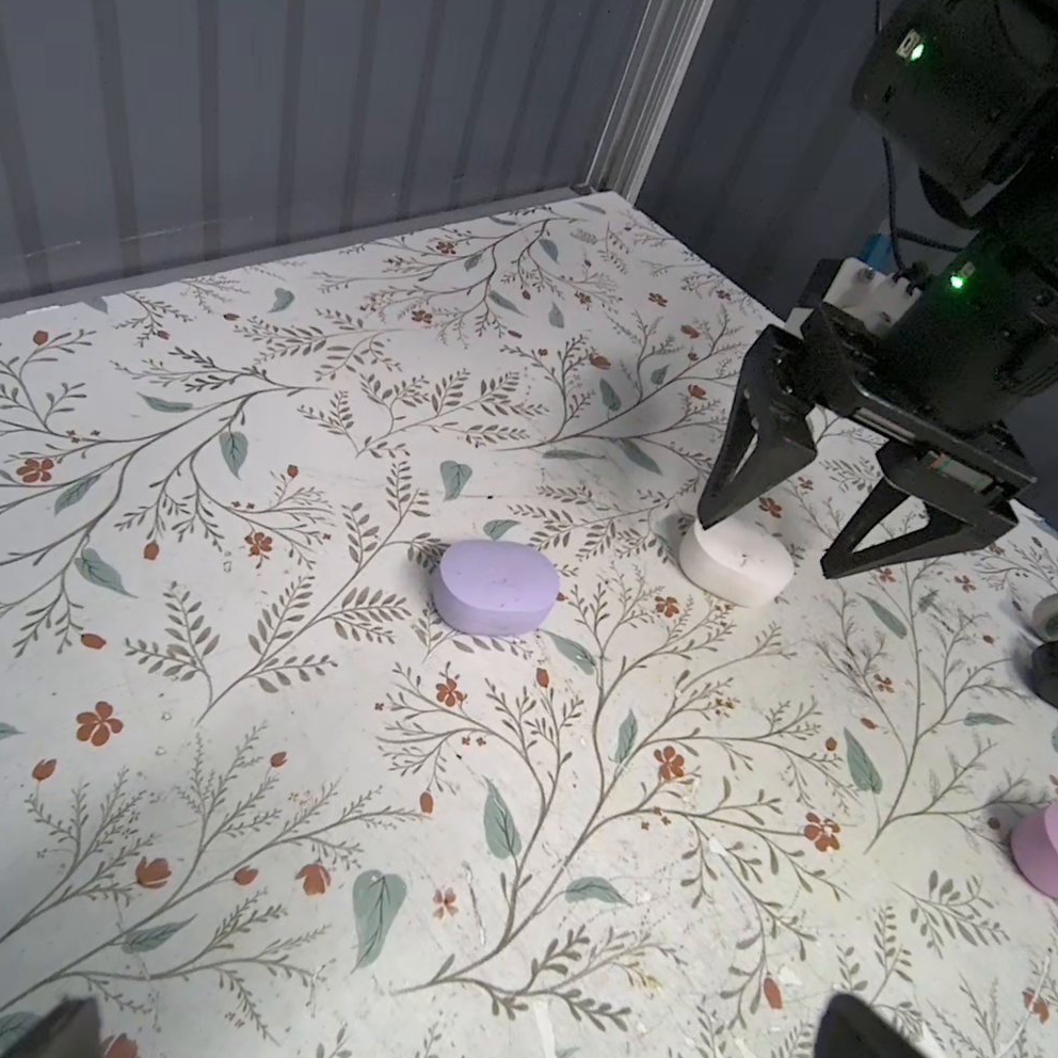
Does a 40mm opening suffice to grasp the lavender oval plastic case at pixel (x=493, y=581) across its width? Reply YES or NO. NO.
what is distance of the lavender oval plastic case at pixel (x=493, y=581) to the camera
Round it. 13in, roughly.
